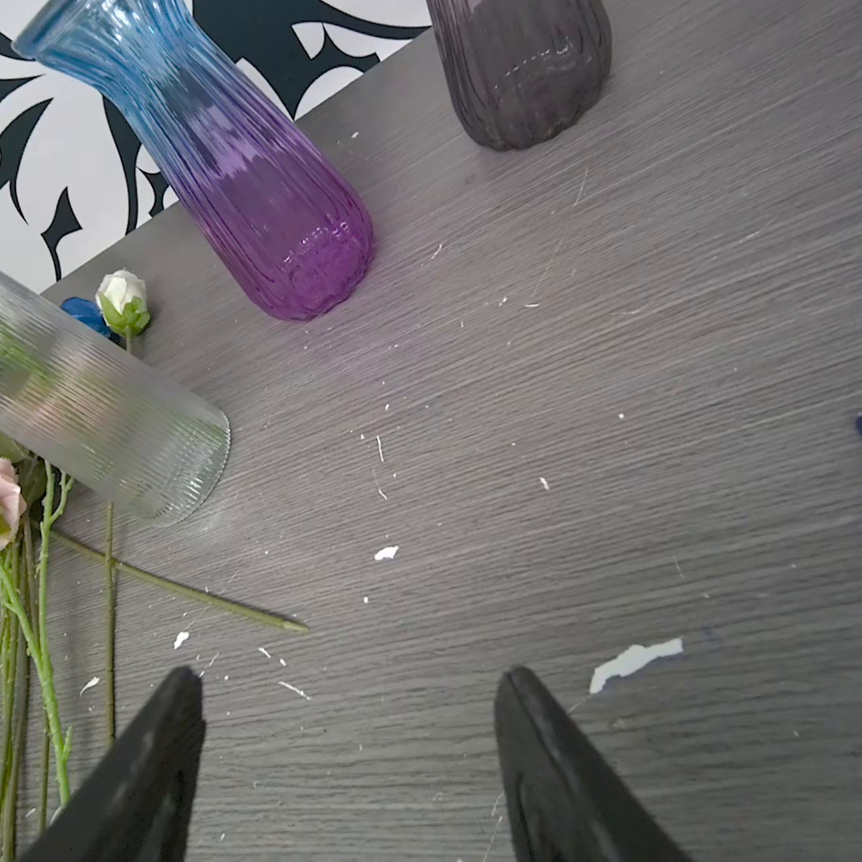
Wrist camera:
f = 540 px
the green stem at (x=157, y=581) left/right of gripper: left
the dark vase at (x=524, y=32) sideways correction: right by 4.0 in
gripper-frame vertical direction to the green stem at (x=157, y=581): down
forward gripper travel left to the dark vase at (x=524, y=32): 11.9 in
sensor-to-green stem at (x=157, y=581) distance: 13.5 in
